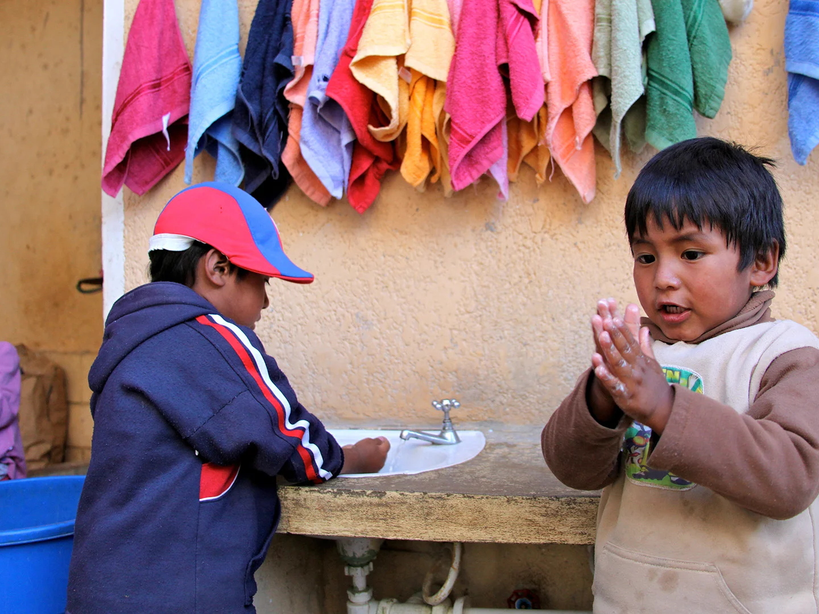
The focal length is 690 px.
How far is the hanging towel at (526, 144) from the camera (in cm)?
191.1
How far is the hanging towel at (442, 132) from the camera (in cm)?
189.2
